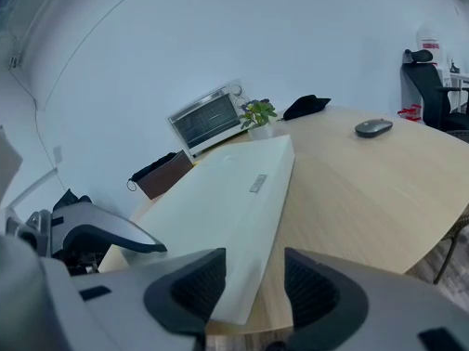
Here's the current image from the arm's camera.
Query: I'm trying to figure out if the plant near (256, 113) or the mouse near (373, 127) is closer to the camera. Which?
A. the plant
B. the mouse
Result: B
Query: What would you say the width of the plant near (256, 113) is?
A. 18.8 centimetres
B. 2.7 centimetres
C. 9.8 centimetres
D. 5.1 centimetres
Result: C
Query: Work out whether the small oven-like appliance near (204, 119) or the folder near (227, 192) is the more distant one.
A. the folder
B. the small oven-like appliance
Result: B
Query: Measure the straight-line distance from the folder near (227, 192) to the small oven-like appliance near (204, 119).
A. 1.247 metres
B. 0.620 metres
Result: B
